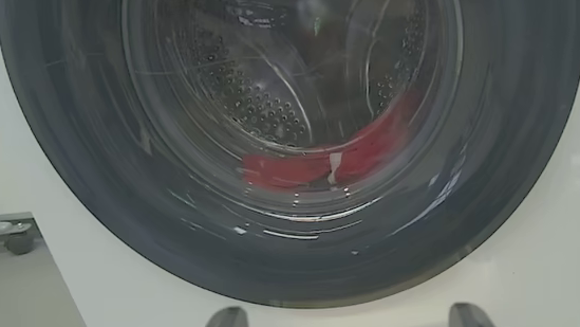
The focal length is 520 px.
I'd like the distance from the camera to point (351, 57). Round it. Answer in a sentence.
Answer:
In camera coordinates, point (351, 57) has a depth of 50 centimeters.
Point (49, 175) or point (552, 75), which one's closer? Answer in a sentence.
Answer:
When point (552, 75) and point (49, 175) are compared by distance to the camera, the closer is point (552, 75).
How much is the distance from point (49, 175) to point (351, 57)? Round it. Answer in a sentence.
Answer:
Point (351, 57) lies at a distance from point (49, 175) of about 30 centimeters.
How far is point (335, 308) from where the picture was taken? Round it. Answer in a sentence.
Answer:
Judging by eye, point (335, 308) is 54 centimeters from the camera.
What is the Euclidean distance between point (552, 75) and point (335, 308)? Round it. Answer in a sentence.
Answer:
The Euclidean distance from point (552, 75) to point (335, 308) measures 31 centimeters.
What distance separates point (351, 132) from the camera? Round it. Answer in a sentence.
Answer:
Point (351, 132) is at a depth of 51 centimeters.
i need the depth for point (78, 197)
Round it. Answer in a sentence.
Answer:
From where the picture was taken, point (78, 197) is about 49 centimeters away.
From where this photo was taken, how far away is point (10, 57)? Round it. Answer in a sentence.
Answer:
Point (10, 57) has a depth from the camera of 45 centimeters.
